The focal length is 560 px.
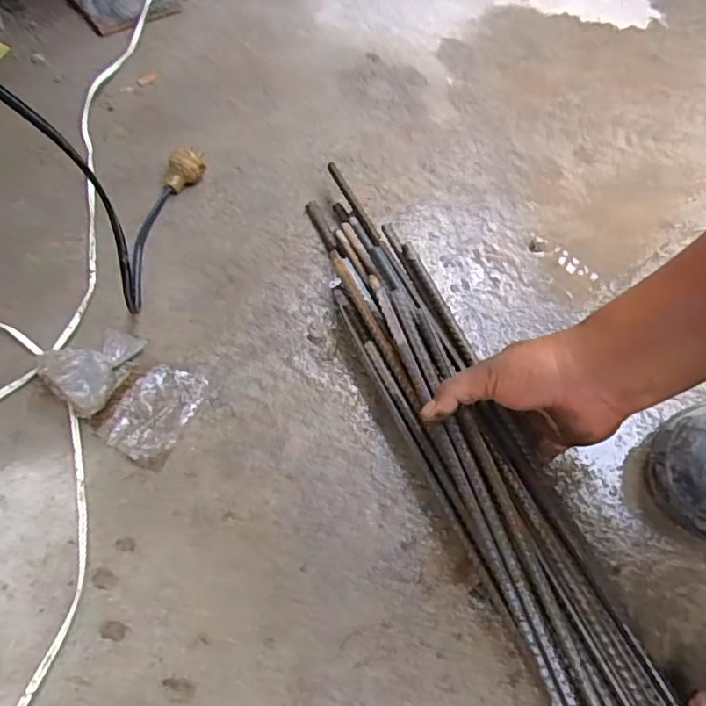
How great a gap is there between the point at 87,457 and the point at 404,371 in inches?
10.61

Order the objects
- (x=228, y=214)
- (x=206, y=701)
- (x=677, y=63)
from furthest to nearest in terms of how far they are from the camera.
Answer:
(x=677, y=63), (x=228, y=214), (x=206, y=701)

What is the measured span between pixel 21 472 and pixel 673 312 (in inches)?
19.26

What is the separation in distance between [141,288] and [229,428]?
0.574 feet

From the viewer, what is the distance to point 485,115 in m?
0.705

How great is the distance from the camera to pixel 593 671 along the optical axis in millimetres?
365

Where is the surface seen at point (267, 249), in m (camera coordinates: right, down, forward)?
(-0.089, -0.107, 0.583)

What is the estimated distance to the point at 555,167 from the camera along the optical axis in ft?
2.200

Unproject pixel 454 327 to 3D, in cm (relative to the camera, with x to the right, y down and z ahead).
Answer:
(9.0, -2.3, 50.1)

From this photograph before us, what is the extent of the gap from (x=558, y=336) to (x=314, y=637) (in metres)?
0.276

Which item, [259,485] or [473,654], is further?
[259,485]

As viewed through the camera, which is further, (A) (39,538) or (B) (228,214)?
(B) (228,214)

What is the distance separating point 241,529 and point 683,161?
65.2cm

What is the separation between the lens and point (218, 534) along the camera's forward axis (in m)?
0.443

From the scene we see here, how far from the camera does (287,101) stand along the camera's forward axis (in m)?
0.707

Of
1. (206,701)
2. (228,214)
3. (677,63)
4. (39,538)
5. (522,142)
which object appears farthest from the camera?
(677,63)

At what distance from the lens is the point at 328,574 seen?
0.432m

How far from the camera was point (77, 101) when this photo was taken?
69.6cm

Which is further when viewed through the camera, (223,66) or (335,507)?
(223,66)

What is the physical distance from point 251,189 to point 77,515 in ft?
1.232

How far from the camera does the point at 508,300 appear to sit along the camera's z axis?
56.8cm

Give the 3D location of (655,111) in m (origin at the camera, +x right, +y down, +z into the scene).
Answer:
(0.395, -0.315, 0.737)

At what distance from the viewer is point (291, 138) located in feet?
2.207
